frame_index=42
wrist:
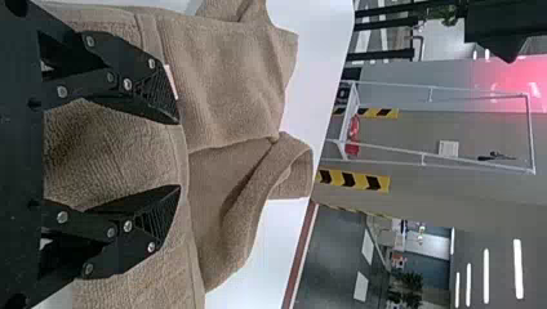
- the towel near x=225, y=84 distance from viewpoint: 0.25 m
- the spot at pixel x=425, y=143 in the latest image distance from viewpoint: 2.15 m
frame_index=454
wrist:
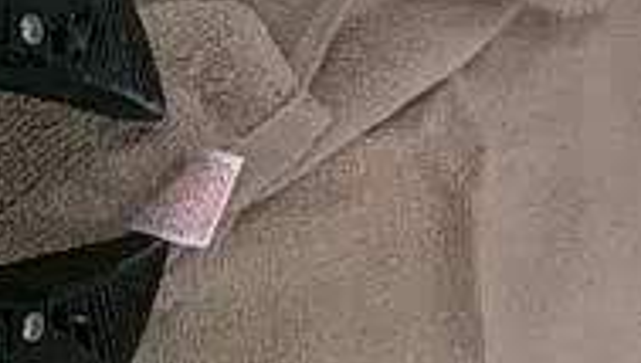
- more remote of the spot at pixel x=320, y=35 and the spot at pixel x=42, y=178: The spot at pixel x=320, y=35
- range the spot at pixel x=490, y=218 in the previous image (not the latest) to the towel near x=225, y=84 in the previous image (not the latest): 2.50 m
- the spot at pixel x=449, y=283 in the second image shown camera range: 0.29 m
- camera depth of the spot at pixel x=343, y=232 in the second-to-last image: 4.51 m
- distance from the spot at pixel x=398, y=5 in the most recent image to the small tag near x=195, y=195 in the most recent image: 0.11 m
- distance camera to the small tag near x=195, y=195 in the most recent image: 0.23 m
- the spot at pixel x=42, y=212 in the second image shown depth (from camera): 0.22 m
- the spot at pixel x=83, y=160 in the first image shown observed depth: 0.17 m
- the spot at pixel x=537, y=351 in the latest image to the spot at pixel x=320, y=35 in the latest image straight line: 0.17 m
